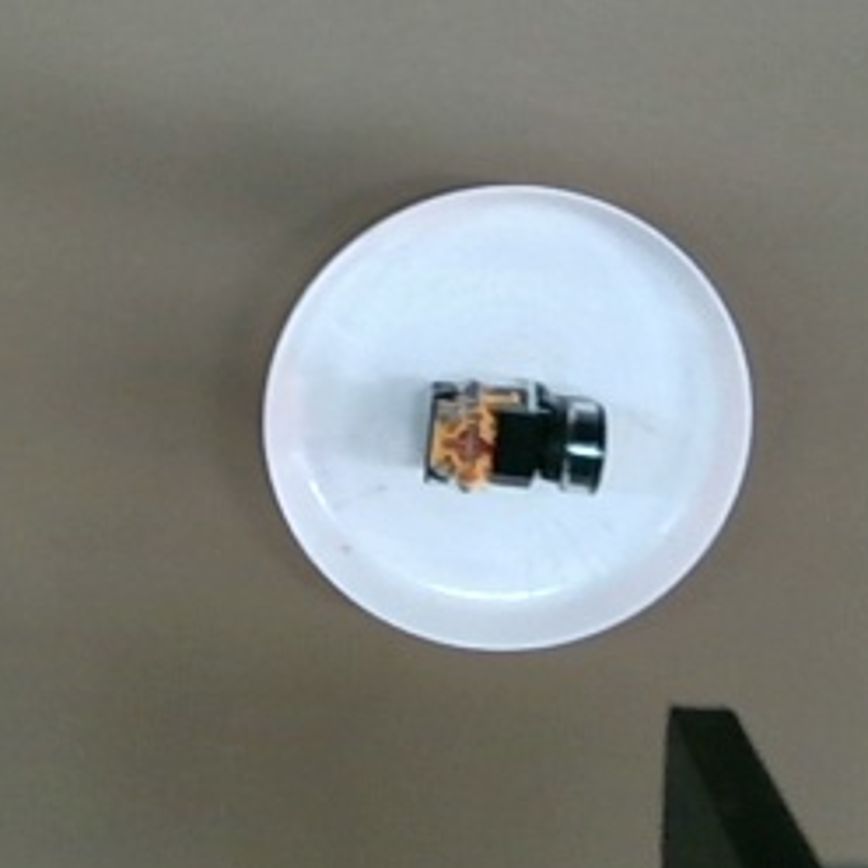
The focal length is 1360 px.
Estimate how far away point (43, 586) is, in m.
0.548
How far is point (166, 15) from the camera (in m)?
0.502
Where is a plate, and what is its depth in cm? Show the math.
Location: (481, 285)
Endpoints: (338, 587), (675, 250)
Span in the image = √((675 − 338)² + (587 − 250)²) = 477 px
Real span ≈ 18.5 cm
Depth = focal length × real span / span in the image = 1360 × 18.5 / 477 = 52.7 cm
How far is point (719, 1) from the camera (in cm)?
50.0
